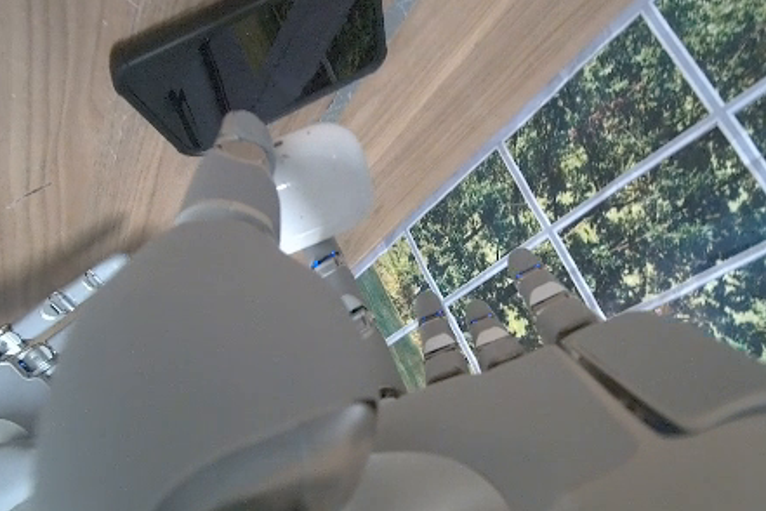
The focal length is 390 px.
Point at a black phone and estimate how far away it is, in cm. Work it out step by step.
Pixel: (256, 47)
Opposite edges: (135, 109), (381, 0)
Apparent size = sqrt((381 - 135)^2 + (109 - 0)^2) = 269 px
Real size ≈ 16.7 cm
Distance = focal length * real size / apparent size = 390 * 16.7 / 269 = 24.2 cm
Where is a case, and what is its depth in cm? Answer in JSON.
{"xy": [320, 178], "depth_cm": 14.8}
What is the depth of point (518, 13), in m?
0.34
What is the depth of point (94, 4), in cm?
19.7
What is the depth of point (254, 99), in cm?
27.3
